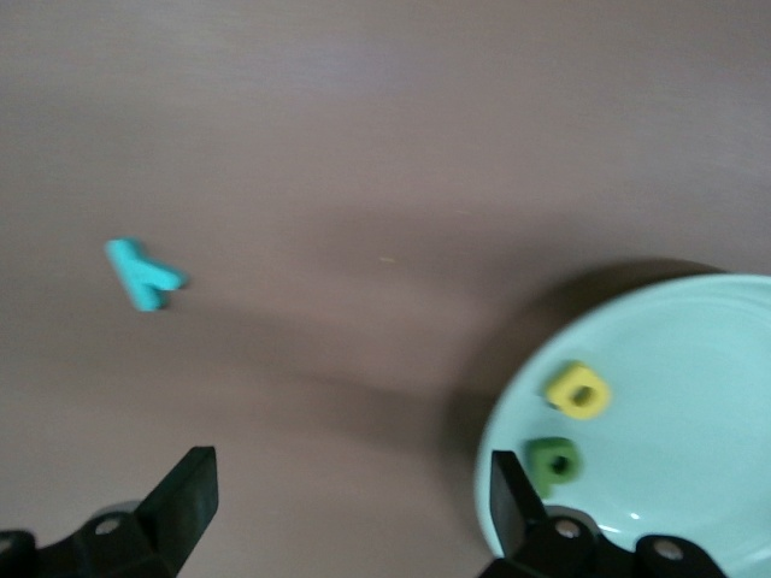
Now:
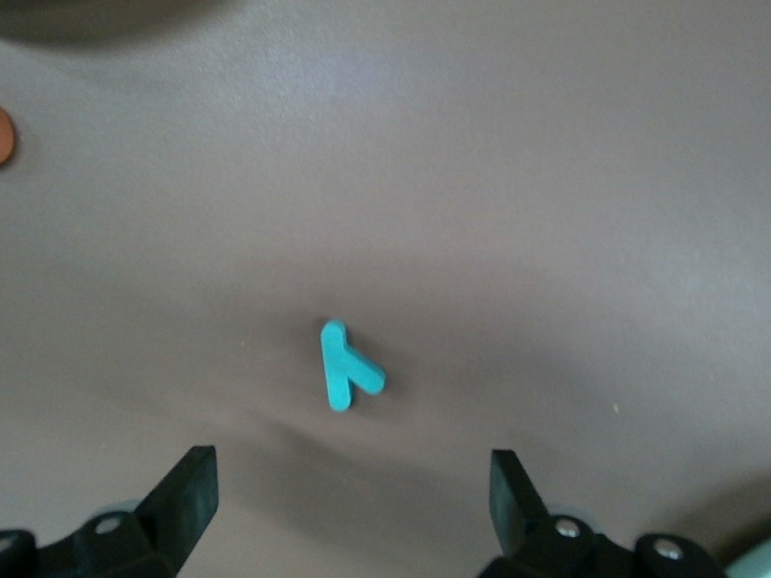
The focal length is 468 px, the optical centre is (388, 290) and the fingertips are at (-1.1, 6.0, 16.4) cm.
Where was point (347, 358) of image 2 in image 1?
[138, 267]
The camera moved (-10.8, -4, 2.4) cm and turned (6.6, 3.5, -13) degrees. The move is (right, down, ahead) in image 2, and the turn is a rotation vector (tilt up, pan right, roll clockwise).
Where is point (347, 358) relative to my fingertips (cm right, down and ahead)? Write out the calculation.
Same point in image 1: (138, 267)
Lens distortion: small
With the camera's turn undone = (138, 267) rotated by (-6.6, -3.5, 13) degrees = (108, 260)
Parallax in x = 108 − 347 = -239 px
Pixels from centre = 108 − 388 = -280 px
Depth = (focal length × move right − pixels from centre × move ahead) ÷ parallax = (468 × (-10.8) − (-280) × 2.4) ÷ (-239) = (-5054.4 − (-672)) ÷ (-239) = -4382.4 ÷ (-239) = 18.3 cm
Right of the camera = (x − centre x) × depth ÷ focal length = (347 − 388) × 18.3 ÷ 468 = -1.6 cm
Down from the camera = (y − centre y) × depth ÷ focal length = (358 − 290) × 18.3 ÷ 468 = 2.7 cm
Offset = (right, down, depth) − fingertips = (-1.6, 2.7, 18.3) − (-1.1, 6.0, 16.4) = (-0.5, -3.3, 1.9) cm
Between the fingers? no
